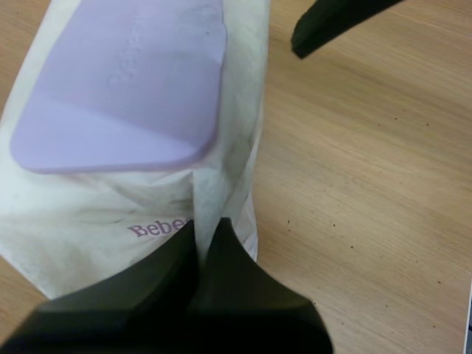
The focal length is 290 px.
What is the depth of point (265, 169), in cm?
18.5
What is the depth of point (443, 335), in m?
0.152
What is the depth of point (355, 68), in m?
0.235
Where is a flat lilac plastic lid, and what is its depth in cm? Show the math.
Position in the image: (126, 82)
Edge pixels: (35, 86), (220, 86)
Span in pixels = 220 - 35 = 185 px
Actual span ≈ 7.2 cm
Depth = focal length × actual span / span in pixels = 290 × 7.2 / 185 = 11.3 cm
